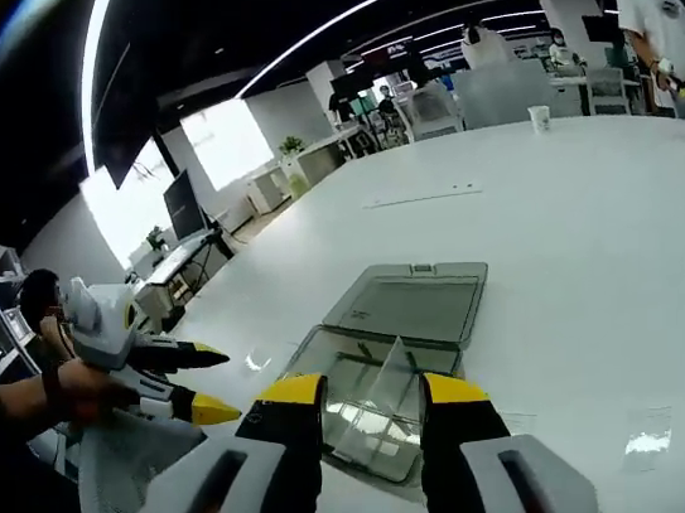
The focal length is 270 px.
Seen from the camera, the spot at pixel 534,422 lies at a depth of 5.3 inches.
The spot at pixel 235,214 has a depth from the camera of 188.5 inches.
From where the picture was taken, the spot at pixel 579,305 is about 7.2 inches away.
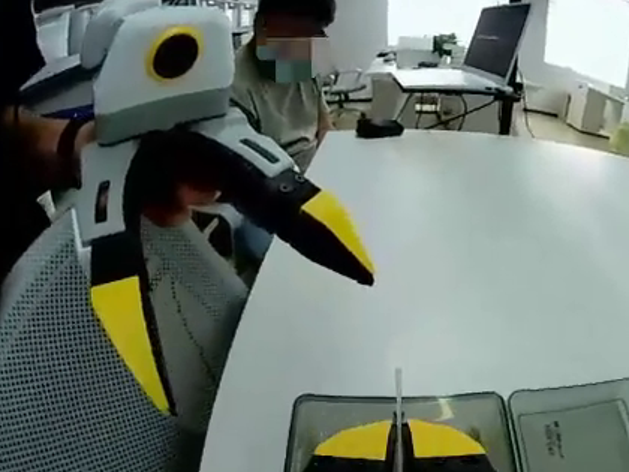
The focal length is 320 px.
Seen from the camera, the spot at pixel 547,321 lies at a depth of 8.3 inches.
The spot at pixel 566,57 has a depth from the camera of 115.9 inches.
From where the picture was taken, the spot at pixel 611,195 is about 14.6 inches away.
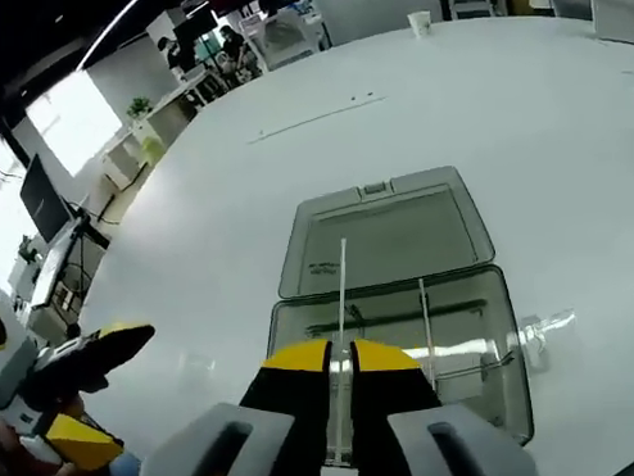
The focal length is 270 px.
Seen from the camera, the spot at pixel 317,252 lies at a depth of 9.6 inches.
The spot at pixel 519,397 has a depth from the camera of 4.1 inches.
From where the picture was taken, the spot at pixel 109,211 is about 138.8 inches away.
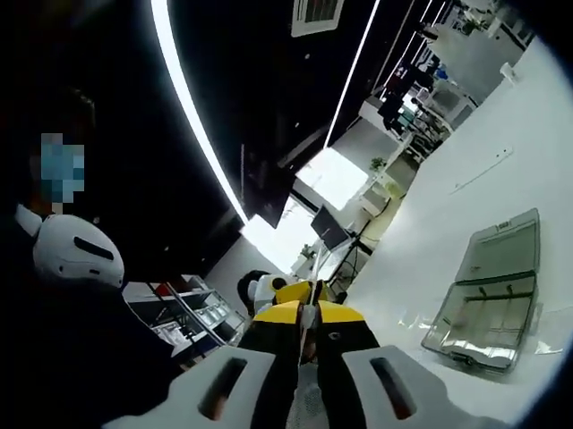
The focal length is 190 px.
Seen from the camera, the spot at pixel 425,226 lies at a depth of 21.7 inches.
The spot at pixel 235,173 has a depth from the camera of 134.1 inches.
From where the picture was taken, the spot at pixel 307,248 is about 123.2 inches away.
